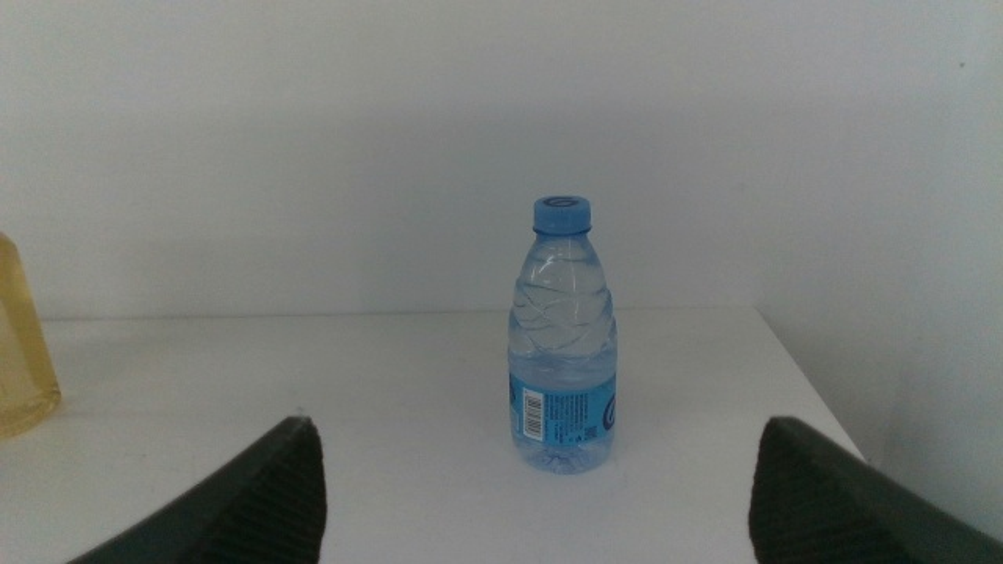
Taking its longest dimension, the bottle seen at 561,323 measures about 16 centimeters.
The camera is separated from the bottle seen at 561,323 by 39 centimeters.
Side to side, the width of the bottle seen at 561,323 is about 6 centimeters.
